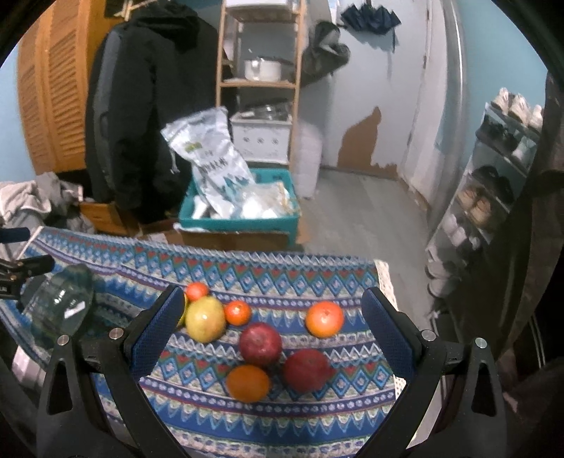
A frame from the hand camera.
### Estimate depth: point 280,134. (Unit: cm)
72.4 cm.

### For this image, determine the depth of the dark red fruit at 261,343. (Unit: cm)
28.7 cm.

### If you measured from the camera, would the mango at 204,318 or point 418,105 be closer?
The mango at 204,318.

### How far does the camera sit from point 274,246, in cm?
66.9 cm.

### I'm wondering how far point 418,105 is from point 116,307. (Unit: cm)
198.7 cm.

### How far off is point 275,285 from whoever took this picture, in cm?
42.3 cm.

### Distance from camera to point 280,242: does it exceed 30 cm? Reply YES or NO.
YES.

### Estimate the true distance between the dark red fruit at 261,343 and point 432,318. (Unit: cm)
79.1 cm.

